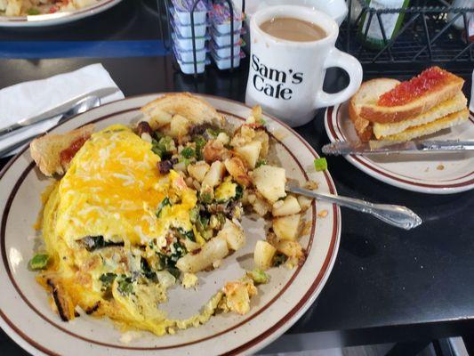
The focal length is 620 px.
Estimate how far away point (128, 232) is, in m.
0.478
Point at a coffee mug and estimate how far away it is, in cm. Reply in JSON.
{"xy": [296, 67], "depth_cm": 56.0}
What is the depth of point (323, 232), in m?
0.499
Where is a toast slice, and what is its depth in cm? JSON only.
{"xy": [413, 97], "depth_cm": 59.4}
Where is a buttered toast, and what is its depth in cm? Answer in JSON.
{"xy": [421, 104], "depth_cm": 58.7}
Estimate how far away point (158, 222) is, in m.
0.484
